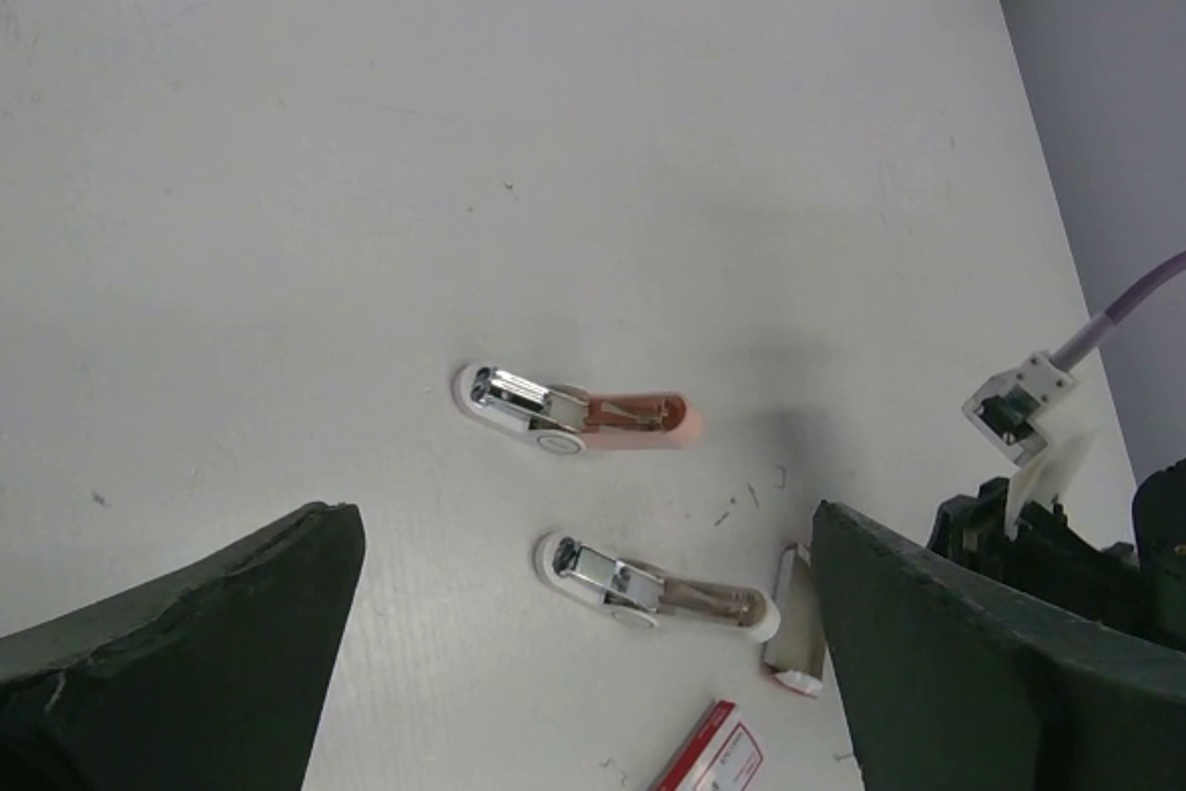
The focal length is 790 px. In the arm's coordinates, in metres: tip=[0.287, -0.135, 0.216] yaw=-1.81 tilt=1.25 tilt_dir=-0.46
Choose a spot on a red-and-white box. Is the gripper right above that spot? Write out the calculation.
Red-and-white box: at (709, 783)
Where the gripper would land: (307, 594)
Error right in the picture ≈ 0.192 m
Error up in the picture ≈ -0.080 m
Picture right, in the arm's axes = (cos(yaw), sin(yaw)) = (cos(-1.81), sin(-1.81)) = (-0.237, -0.972)
Picture up, in the arm's axes = (-sin(yaw), cos(yaw)) = (0.972, -0.237)
Move = error right * picture right + error up * picture up = 0.192 * (-0.237, -0.972) + (-0.080) * (0.972, -0.237) = (-0.123, -0.168) m
New position = tip + move = (0.287, -0.135) + (-0.123, -0.168) = (0.164, -0.303) m
Distance to move = sqrt((-0.123)^2 + (-0.168)^2) = 0.208 m
Lined up (within 0.02 m)? 0.208 >= 0.02, so no
